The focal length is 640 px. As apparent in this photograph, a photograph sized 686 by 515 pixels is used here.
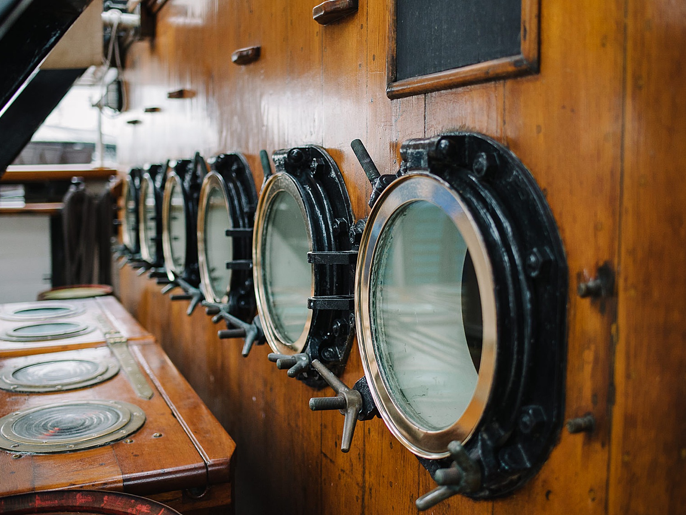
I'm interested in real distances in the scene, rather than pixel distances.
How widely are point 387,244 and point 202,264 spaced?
1.73m

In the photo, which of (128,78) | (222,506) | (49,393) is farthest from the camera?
(128,78)

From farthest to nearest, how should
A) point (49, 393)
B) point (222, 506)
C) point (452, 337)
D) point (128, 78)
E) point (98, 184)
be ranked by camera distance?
point (98, 184) → point (128, 78) → point (49, 393) → point (222, 506) → point (452, 337)

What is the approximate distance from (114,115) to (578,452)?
518cm

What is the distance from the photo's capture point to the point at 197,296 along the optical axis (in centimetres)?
302

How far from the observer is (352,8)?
1638 mm

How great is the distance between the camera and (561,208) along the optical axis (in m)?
1.03

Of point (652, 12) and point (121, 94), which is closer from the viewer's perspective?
point (652, 12)

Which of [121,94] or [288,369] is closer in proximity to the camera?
[288,369]

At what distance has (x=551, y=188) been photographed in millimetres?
1053

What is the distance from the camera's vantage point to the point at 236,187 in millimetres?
2498

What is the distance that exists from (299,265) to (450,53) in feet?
3.20

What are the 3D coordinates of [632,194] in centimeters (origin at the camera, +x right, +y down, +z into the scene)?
(41, -9, 91)

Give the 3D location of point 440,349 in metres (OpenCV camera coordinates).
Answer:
(0.20, 0.19, 1.34)

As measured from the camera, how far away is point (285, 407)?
88.5 inches

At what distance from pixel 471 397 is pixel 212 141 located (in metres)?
2.08

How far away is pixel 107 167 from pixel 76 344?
3462 mm

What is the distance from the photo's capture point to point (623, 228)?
0.92 metres

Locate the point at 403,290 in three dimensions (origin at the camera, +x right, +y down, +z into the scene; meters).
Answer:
(0.13, 0.07, 1.41)

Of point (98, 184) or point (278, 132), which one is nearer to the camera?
point (278, 132)

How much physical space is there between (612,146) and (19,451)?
1.79 m

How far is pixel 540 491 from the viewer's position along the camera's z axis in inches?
43.3

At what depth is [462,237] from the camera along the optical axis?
3.89 feet
